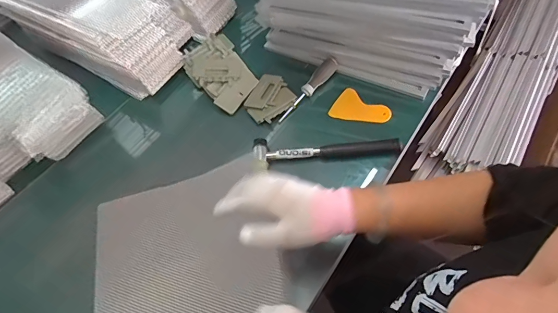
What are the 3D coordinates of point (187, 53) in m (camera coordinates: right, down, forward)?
(-0.173, -0.202, 0.768)

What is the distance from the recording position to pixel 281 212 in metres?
0.450

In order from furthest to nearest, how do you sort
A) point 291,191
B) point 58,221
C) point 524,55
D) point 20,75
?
1. point 524,55
2. point 58,221
3. point 20,75
4. point 291,191

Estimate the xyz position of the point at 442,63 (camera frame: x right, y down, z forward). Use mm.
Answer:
(278, -157, 609)

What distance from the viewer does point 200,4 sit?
783 millimetres

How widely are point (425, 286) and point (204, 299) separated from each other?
1.050ft

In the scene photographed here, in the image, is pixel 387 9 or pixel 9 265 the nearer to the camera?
pixel 387 9

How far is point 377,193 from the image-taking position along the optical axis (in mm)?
464

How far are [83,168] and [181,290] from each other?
1.043ft

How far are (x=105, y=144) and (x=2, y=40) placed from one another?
0.733 feet

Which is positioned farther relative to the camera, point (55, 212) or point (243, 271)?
point (55, 212)

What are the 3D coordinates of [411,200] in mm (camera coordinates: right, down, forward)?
(160, 52, 444)

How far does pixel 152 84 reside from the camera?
740 millimetres

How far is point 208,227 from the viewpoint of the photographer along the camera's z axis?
0.600 m

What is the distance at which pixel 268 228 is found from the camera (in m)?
0.458

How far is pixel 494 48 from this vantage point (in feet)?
2.766

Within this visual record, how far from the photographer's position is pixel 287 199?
0.448 meters

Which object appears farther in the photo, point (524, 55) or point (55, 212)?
point (524, 55)

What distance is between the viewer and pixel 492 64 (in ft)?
2.762

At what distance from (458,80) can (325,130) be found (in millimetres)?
395

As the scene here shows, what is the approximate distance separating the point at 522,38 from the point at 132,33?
2.708ft

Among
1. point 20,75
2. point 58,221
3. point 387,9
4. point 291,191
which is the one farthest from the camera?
point 58,221

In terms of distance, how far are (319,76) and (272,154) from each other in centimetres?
20.5
